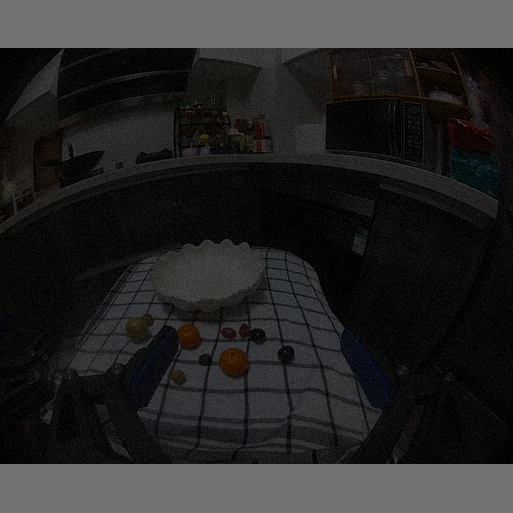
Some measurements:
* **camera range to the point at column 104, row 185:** 554 millimeters.
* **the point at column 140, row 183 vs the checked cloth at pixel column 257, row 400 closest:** The checked cloth at pixel column 257, row 400.
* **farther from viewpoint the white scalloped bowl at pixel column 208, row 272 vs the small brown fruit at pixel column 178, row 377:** The white scalloped bowl.
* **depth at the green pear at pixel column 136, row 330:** 311 millimeters.
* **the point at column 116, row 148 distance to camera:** 844 millimeters.
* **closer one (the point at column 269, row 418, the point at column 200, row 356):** The point at column 269, row 418.
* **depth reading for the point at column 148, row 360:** 71 millimeters.
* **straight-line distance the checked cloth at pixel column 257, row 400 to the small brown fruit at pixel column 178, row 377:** 124 millimeters.
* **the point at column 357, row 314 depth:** 615 millimeters.
